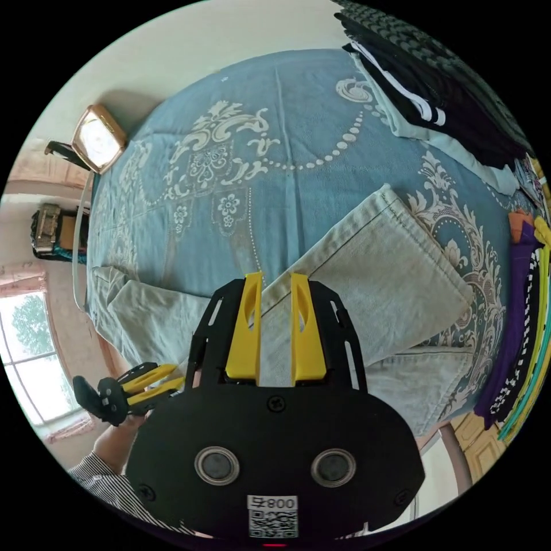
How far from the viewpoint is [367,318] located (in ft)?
0.63

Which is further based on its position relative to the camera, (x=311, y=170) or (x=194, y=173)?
(x=194, y=173)

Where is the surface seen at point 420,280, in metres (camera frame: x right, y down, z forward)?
(0.193, -0.001, 0.170)

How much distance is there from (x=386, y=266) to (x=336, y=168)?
15.4 centimetres

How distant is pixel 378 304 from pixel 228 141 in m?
0.39

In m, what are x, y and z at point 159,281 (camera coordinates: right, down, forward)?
(-0.268, 0.000, 0.307)

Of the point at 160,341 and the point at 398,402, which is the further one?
the point at 160,341

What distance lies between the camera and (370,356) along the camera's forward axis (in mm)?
169

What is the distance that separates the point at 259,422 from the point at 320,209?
0.744ft

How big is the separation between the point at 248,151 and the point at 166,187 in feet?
0.72

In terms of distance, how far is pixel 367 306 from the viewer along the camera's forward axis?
0.20m

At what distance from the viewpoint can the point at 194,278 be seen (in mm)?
270

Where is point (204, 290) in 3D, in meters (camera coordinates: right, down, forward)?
(-0.129, 0.015, 0.264)

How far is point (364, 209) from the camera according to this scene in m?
0.18

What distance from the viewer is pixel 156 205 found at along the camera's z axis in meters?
0.30

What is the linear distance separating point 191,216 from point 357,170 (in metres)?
0.29

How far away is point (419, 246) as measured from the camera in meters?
0.17

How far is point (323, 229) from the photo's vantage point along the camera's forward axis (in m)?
0.20

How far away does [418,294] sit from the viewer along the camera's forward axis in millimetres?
170

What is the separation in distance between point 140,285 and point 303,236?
33.2 cm
